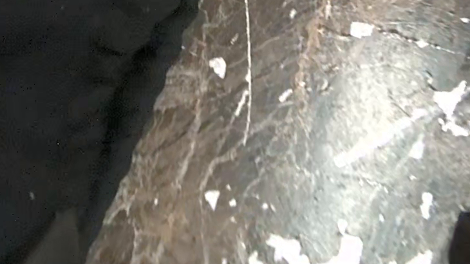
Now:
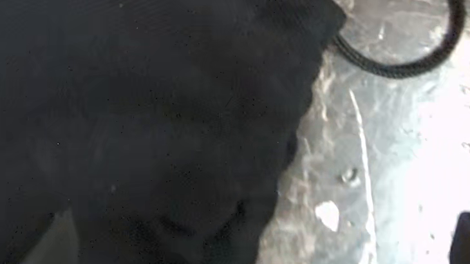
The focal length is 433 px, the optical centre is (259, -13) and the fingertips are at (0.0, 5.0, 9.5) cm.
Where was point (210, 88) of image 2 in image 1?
out of view
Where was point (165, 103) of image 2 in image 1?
out of view
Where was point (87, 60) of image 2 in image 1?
out of view
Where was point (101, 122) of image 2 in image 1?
out of view
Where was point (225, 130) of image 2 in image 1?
out of view
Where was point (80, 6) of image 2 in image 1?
out of view
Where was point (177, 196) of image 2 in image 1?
[106, 26]
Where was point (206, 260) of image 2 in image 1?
[124, 83]
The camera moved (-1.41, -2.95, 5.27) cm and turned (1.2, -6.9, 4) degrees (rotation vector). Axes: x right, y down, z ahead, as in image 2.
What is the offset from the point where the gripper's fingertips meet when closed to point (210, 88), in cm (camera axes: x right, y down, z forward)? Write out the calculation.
In image 1: out of view, so can't triangulate
Depth ≈ 10.4 cm
Right of the camera = (x - centre x) · depth / focal length = (210 - 259) · 10.4 / 433 = -1.2 cm
Down from the camera = (y - centre y) · depth / focal length = (88 - (-13)) · 10.4 / 433 = 2.4 cm
Offset = (right, down, depth) - fingertips = (-1.2, 2.4, 10.4) - (0.0, 5.0, 9.5) = (-1.2, -2.6, 0.9) cm
Between the fingers? no
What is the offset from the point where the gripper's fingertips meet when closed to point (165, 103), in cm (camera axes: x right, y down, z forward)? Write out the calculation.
In image 1: out of view, so can't triangulate
Depth ≈ 10.5 cm
Right of the camera ≈ -2.3 cm
Down from the camera ≈ 2.6 cm
Offset = (right, down, depth) - fingertips = (-2.3, 2.6, 10.5) - (0.0, 5.0, 9.5) = (-2.3, -2.4, 1.0) cm
Between the fingers? no
